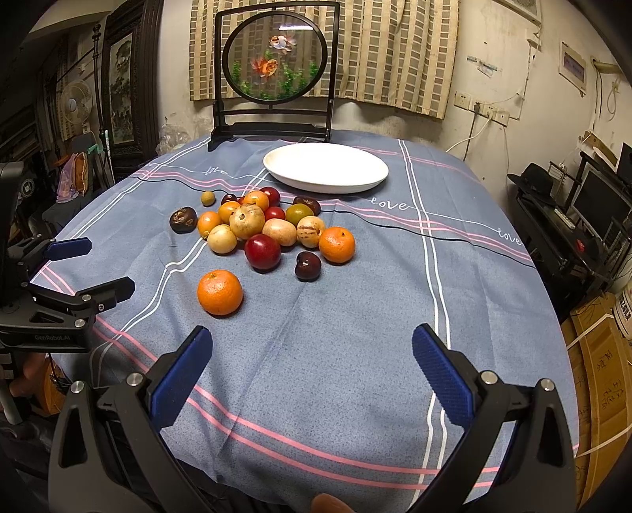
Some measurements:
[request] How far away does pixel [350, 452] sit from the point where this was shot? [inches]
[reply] 5.2 inches
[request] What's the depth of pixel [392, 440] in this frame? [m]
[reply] 0.138 metres
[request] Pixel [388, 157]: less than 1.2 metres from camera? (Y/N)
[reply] Y
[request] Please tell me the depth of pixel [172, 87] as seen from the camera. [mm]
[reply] 1152 millimetres
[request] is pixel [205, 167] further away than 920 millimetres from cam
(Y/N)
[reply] N
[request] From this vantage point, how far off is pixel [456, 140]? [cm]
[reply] 102.3 centimetres
